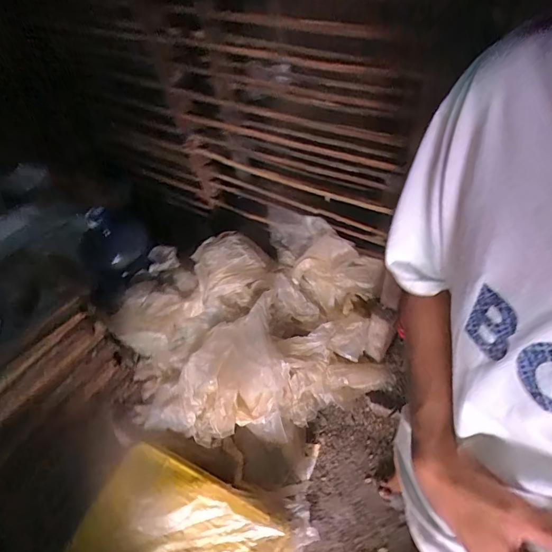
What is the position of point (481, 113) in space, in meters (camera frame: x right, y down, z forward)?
(0.135, -0.106, 0.257)

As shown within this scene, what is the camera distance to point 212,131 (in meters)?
1.47

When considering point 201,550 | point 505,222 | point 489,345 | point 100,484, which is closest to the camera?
point 505,222

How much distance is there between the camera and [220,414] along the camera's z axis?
128.5 cm

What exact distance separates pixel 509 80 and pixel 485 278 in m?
0.13

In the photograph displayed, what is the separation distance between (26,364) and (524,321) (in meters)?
1.23

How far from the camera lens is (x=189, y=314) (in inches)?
54.96

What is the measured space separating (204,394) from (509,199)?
1.26 m

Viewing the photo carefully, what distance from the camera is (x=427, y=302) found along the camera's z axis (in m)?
0.43

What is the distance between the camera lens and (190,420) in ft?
4.44

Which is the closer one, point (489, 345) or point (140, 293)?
point (489, 345)

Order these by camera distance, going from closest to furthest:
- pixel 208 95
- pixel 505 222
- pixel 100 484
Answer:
1. pixel 505 222
2. pixel 100 484
3. pixel 208 95

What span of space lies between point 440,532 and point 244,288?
1.03 meters

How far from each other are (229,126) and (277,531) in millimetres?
1330

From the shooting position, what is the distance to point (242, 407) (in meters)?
1.31

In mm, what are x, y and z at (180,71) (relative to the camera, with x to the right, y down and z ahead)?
(-303, -650, 1247)

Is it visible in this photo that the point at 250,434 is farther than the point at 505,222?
Yes

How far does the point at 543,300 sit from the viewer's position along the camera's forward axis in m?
0.24

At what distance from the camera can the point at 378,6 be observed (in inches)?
45.07

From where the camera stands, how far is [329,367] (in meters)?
1.37

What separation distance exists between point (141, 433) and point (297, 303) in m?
0.73

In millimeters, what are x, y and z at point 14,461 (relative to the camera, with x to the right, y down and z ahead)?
(-795, 565, 1193)

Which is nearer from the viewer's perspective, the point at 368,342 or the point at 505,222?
the point at 505,222
